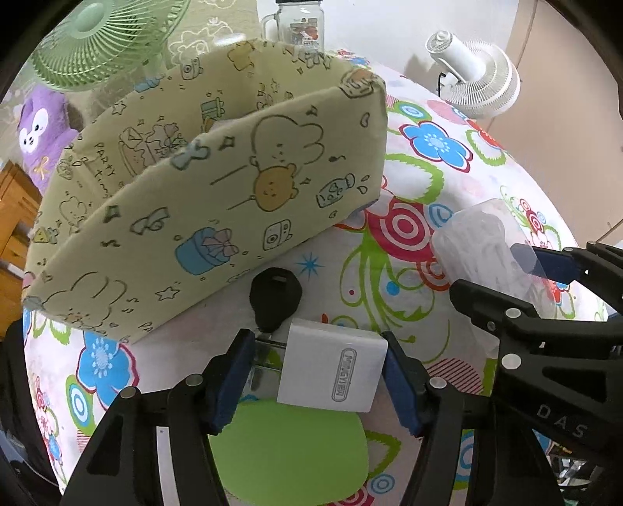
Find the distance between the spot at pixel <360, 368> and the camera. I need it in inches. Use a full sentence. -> The spot at pixel <360, 368> sits 3.8 in from the camera.
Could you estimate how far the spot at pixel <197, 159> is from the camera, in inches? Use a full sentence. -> The estimated depth of the spot at pixel <197, 159> from the camera is 2.4 in.
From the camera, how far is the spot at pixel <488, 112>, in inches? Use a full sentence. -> The spot at pixel <488, 112> sits 15.5 in from the camera.
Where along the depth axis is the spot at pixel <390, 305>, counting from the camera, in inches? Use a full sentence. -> The scene depth at the spot at pixel <390, 305> is 5.5 in.
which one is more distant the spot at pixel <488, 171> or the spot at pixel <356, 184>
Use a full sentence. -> Between the spot at pixel <488, 171> and the spot at pixel <356, 184>, the more distant from the lens is the spot at pixel <488, 171>.
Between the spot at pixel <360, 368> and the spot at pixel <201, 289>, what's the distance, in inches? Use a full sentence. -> From the spot at pixel <360, 368> to the spot at pixel <201, 289> it is 3.7 in.
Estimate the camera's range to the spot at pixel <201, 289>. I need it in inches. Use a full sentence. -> Seen from the camera, the spot at pixel <201, 289> lies at a depth of 4.9 in.
